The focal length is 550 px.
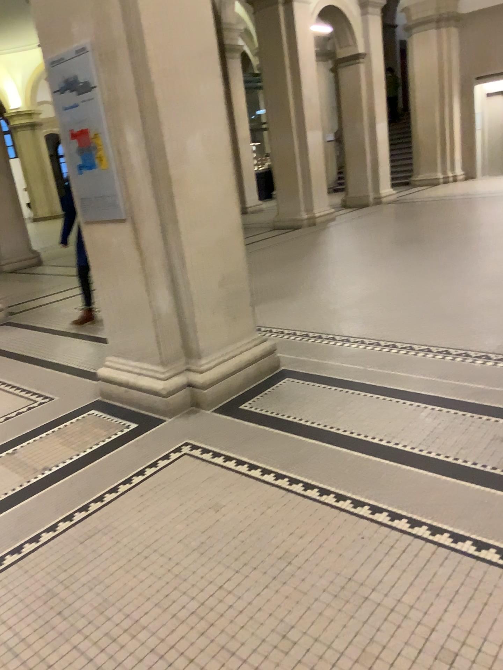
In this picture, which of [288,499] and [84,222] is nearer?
[288,499]

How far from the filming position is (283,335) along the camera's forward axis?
4.44 m

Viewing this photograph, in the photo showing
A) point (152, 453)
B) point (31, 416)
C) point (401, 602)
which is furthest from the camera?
point (31, 416)

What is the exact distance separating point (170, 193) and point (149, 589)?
6.66 feet

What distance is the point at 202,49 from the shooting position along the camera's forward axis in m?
3.13

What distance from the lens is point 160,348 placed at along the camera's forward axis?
337 cm

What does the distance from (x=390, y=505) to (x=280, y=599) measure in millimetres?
633

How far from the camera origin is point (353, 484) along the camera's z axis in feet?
7.82

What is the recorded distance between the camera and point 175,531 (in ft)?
7.34

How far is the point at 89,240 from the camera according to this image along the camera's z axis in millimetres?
3396

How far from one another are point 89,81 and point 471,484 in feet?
8.94

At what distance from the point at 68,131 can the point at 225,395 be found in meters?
1.80

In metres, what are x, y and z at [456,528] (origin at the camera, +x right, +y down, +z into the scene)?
(0.75, 0.74, 2.03)

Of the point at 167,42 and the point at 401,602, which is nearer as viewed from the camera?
the point at 401,602

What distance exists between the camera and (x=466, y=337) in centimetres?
385

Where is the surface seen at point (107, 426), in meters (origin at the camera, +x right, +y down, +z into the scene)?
(-0.85, 0.59, 3.29)

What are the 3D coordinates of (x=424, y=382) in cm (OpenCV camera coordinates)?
(103, 32, 329)

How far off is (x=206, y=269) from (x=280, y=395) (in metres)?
0.88

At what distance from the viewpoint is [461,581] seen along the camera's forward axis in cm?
179

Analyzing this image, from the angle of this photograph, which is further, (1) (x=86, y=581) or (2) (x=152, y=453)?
(2) (x=152, y=453)

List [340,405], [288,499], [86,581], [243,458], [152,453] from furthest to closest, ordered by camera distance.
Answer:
[340,405], [152,453], [243,458], [288,499], [86,581]

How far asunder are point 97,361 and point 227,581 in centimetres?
297

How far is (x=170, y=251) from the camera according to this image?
10.5 feet
